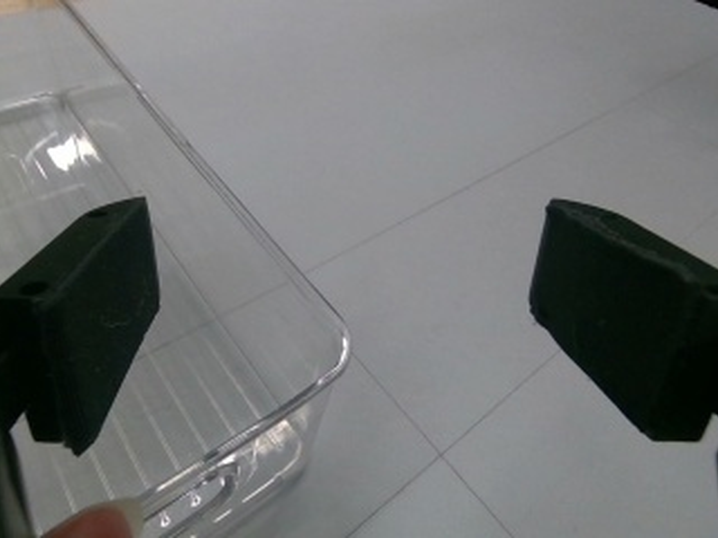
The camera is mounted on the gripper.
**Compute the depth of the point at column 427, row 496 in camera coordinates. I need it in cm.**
The depth is 16.4 centimetres.

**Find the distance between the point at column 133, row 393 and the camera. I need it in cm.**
Approximately 16.4 centimetres.

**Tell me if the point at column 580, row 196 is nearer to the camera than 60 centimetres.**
Yep

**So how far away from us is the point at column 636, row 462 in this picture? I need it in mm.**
Estimated at 188 millimetres.

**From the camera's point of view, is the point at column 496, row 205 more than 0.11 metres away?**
Yep

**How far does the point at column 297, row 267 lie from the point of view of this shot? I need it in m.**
It's roughly 0.208 metres from the lens.

